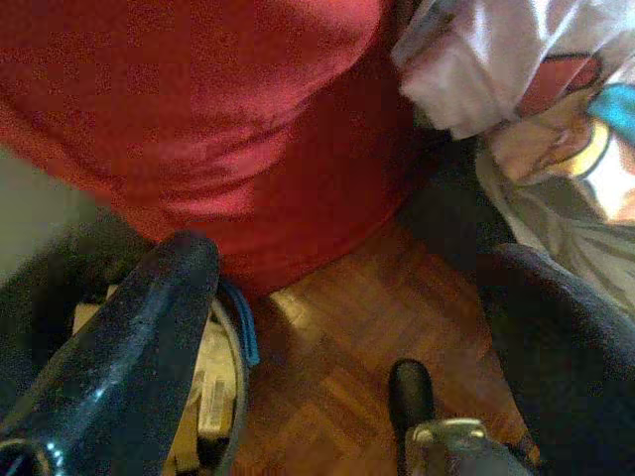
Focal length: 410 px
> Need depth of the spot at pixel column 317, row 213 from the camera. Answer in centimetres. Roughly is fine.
47 cm
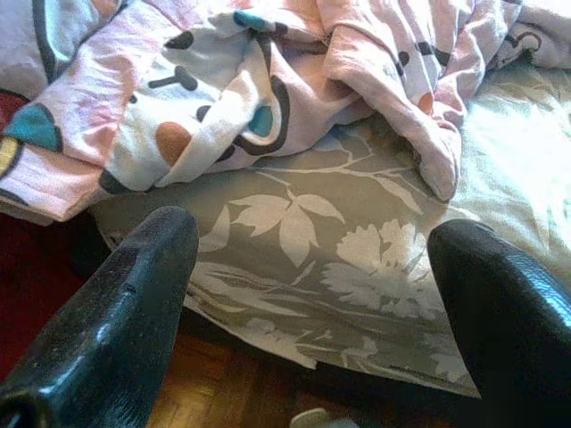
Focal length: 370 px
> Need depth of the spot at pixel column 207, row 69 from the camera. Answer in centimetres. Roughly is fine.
26 cm
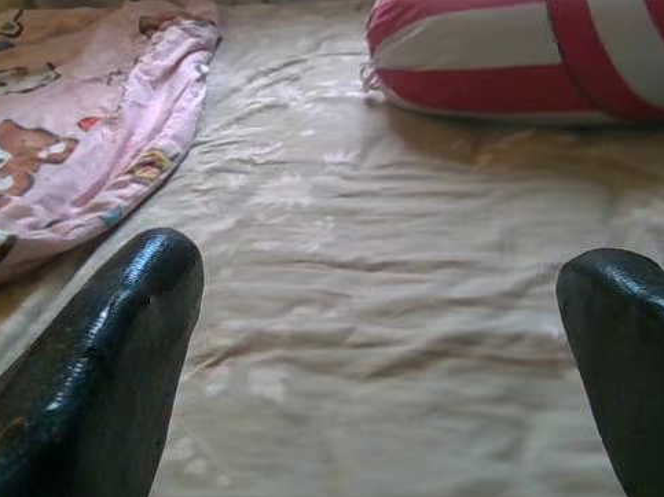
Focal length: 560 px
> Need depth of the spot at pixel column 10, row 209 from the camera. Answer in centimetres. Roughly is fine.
65 cm
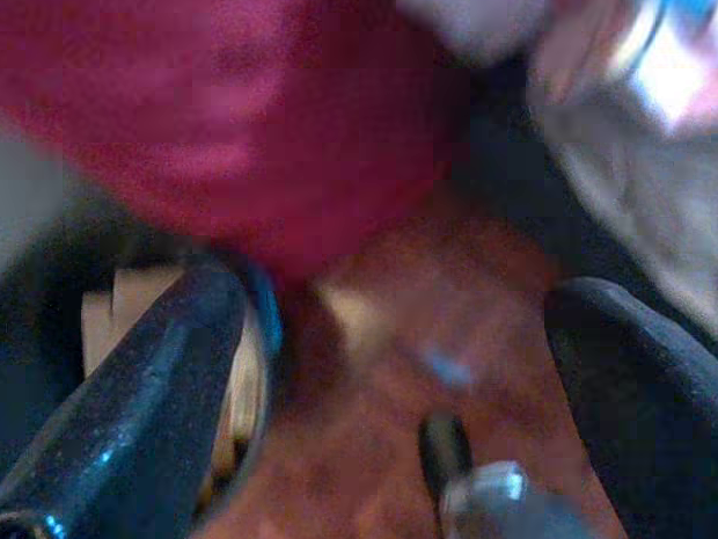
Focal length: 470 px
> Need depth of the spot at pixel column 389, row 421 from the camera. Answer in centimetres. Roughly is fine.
65 cm
